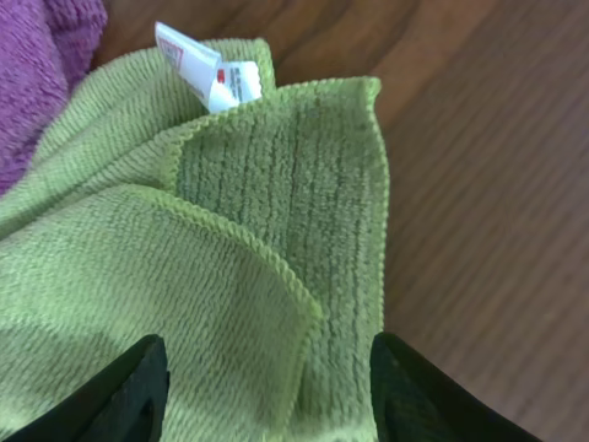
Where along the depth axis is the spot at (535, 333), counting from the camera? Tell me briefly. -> 121 millimetres.
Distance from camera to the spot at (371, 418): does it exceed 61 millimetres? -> Yes.
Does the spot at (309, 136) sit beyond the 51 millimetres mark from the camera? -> Yes.
